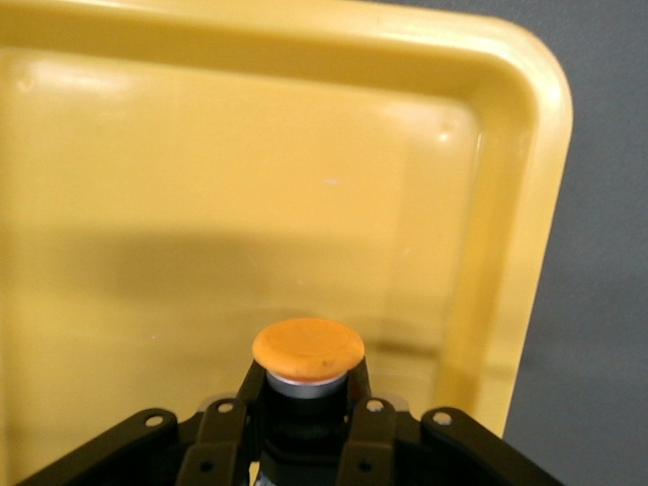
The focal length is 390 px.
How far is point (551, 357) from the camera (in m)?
0.191
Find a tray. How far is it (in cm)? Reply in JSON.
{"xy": [224, 169], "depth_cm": 17.6}
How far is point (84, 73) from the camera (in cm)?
16.9
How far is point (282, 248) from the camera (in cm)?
18.2
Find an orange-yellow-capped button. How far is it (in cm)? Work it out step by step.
Pixel: (307, 349)
Endpoints: (253, 350), (363, 350)
Apparent size = 363 - 253 = 110 px
Physical size ≈ 3.9 cm
Distance from the camera = focal length * physical size / apparent size = 390 * 3.9 / 110 = 13.8 cm
